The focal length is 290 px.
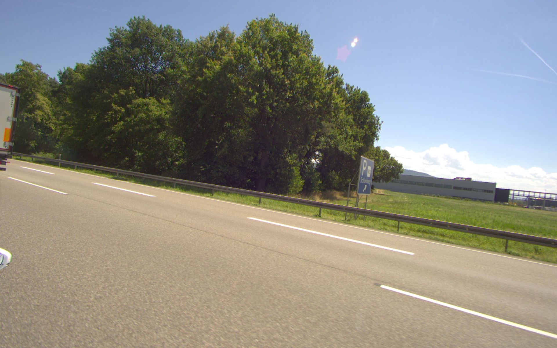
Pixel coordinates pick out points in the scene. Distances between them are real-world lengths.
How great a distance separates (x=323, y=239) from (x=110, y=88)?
1510 inches

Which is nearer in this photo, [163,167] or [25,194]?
[25,194]

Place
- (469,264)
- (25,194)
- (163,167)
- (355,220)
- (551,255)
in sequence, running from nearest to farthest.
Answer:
(469,264), (25,194), (551,255), (355,220), (163,167)

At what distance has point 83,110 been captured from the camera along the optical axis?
41.2 m

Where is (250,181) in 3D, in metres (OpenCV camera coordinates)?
(-3.04, -0.02, 29.97)

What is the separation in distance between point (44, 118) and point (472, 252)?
229ft

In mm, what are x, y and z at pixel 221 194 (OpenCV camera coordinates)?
(-4330, 879, 21409)

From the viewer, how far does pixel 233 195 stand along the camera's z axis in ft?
69.3

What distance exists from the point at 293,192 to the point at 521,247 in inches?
883

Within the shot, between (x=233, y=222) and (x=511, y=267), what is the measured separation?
27.0 feet

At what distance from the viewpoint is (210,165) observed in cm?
2859

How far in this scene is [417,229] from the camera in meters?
14.6

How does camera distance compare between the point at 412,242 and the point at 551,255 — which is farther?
the point at 551,255

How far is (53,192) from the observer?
11.3m

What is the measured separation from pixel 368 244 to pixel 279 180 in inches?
856

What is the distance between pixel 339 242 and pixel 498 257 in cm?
578

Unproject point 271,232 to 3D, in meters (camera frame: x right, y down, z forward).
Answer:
(-0.25, 1.46, 8.64)

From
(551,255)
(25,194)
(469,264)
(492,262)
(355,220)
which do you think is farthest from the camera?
(355,220)

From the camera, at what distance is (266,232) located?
8.47 m

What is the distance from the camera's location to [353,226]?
1298 centimetres

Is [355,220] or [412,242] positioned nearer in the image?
[412,242]

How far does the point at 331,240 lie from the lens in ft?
28.3

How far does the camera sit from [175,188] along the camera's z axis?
70.7 feet
